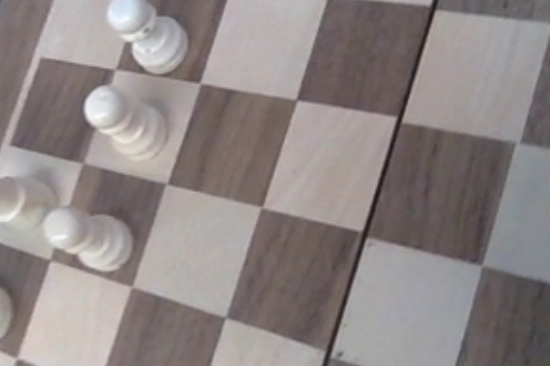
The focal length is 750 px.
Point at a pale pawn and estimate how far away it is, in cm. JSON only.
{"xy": [135, 126], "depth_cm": 20.2}
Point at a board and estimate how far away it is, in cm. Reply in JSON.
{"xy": [184, 357], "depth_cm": 19.7}
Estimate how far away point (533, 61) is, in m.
0.176
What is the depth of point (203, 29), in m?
0.216
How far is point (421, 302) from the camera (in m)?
0.175
